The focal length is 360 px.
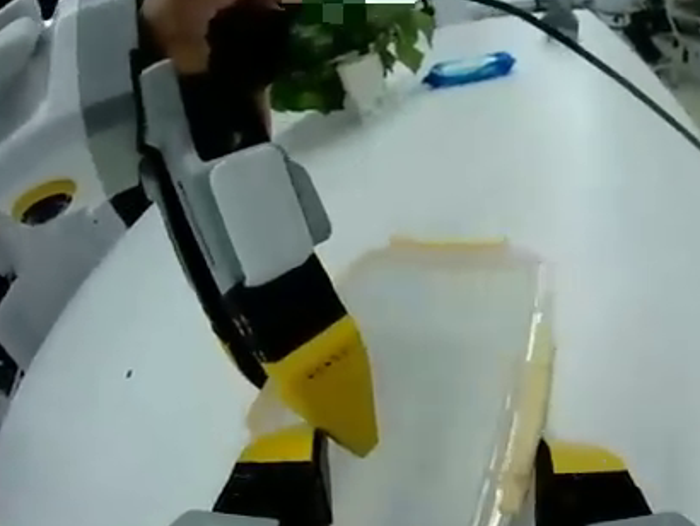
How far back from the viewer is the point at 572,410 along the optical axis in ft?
0.488

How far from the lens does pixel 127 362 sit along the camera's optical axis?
0.371 meters

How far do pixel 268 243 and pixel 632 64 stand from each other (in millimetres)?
749

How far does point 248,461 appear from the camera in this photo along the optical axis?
87 millimetres

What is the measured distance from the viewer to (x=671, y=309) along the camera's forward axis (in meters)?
0.153

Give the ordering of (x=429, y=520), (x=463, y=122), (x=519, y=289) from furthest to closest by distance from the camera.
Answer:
(x=463, y=122), (x=519, y=289), (x=429, y=520)

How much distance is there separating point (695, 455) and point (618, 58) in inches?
28.80

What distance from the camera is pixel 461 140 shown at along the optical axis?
41.4 centimetres

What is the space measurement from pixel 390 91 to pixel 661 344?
2.382 ft

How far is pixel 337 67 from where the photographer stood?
0.546m

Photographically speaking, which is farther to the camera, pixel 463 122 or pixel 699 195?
pixel 463 122

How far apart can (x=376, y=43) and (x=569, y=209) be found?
479 millimetres

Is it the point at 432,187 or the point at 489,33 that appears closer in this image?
the point at 432,187

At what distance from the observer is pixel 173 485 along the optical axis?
8.58 inches

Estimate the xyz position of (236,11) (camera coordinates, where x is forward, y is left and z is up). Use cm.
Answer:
(8.8, 3.9, 7.6)

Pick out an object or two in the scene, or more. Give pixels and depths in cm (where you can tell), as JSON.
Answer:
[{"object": "clear container", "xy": [432, 431]}, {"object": "yellow latch", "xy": [449, 243], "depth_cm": 28.3}, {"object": "potted plant", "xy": [338, 28], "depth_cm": 50.4}, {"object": "black cable", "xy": [639, 94]}, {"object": "white table", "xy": [671, 286], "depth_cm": 16.3}]

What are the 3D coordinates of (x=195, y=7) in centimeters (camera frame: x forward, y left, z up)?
(8.1, 5.1, 7.4)

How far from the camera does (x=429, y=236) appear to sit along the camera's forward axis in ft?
0.992
